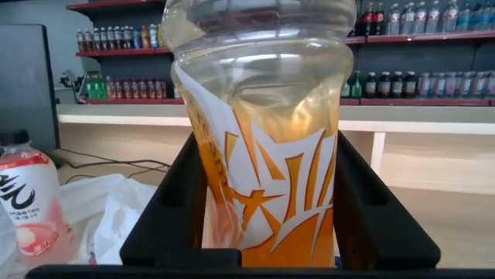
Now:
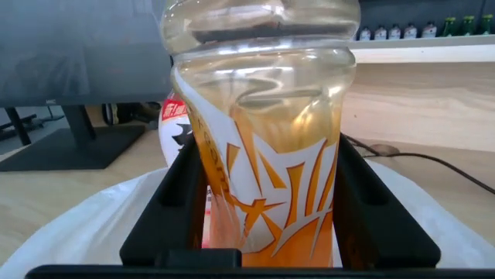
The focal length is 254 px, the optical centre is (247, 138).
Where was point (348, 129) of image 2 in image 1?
hidden
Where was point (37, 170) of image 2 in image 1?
out of view
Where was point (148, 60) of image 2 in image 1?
[35, 118]
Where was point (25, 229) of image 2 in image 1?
out of view
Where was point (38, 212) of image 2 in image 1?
out of view
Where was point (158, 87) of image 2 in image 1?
[44, 138]
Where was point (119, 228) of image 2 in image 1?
out of view
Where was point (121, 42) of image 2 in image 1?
[12, 104]
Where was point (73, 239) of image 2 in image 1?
out of view
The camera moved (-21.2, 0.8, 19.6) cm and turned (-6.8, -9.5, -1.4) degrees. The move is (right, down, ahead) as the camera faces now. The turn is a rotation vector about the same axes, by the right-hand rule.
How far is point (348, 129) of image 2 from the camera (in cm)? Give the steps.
Same point in image 1: hidden, so can't triangulate
Estimated depth ≈ 49.1 cm
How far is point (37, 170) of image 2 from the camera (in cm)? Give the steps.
Same point in image 1: out of view, so can't triangulate
Estimated depth ≈ 48.8 cm
